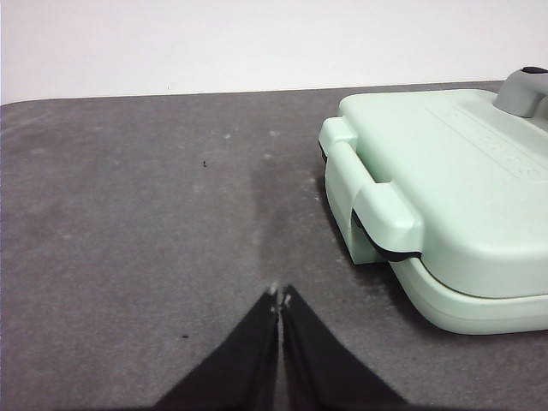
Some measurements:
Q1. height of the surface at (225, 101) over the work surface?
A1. 0.0 cm

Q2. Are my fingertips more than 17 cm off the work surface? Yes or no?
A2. No

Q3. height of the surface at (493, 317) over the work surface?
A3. 4.0 cm

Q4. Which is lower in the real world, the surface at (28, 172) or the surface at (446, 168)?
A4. The surface at (28, 172)

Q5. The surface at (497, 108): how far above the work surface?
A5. 8.7 cm

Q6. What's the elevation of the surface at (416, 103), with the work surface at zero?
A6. 8.7 cm

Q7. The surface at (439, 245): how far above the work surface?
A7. 7.4 cm

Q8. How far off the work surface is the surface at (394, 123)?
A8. 8.6 cm

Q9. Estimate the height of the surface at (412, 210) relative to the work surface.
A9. 7.9 cm

